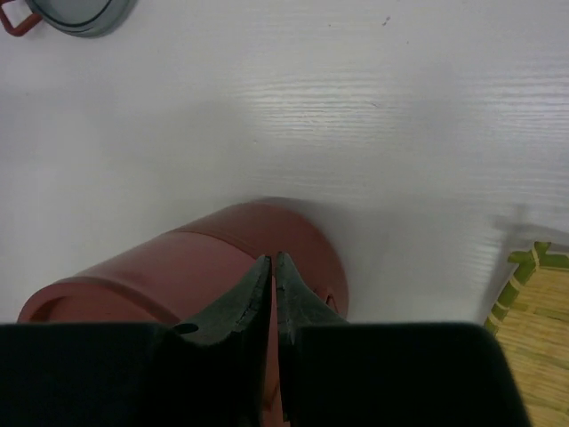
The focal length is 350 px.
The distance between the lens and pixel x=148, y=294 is 5.7 inches.
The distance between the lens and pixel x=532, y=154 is 8.1 inches.
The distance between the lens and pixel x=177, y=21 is 10.9 inches.
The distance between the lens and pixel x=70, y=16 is 11.9 inches.
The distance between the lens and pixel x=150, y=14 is 11.2 inches.
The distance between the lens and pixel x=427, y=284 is 10.0 inches.
